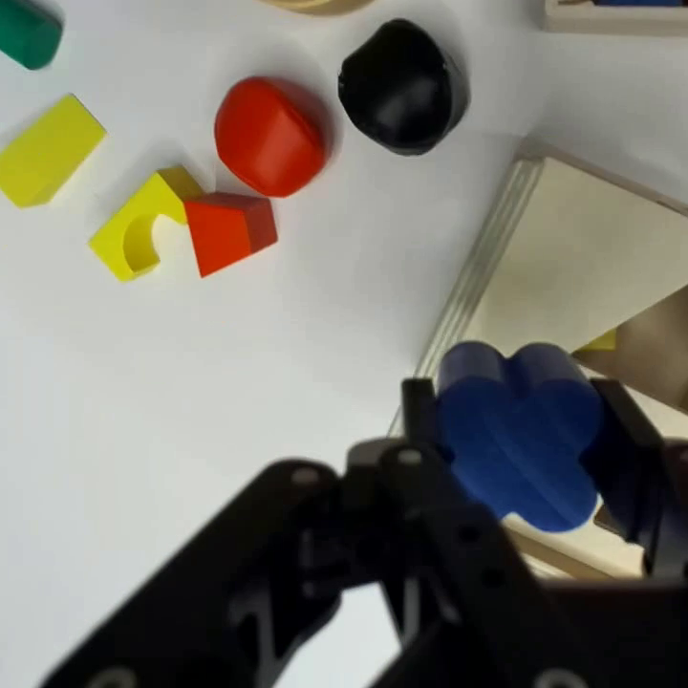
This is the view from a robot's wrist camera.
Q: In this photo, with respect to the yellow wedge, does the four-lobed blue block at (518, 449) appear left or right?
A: Right
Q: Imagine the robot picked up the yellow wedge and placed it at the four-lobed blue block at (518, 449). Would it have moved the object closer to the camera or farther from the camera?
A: Closer
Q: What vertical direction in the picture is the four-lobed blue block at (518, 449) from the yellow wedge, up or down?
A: Down
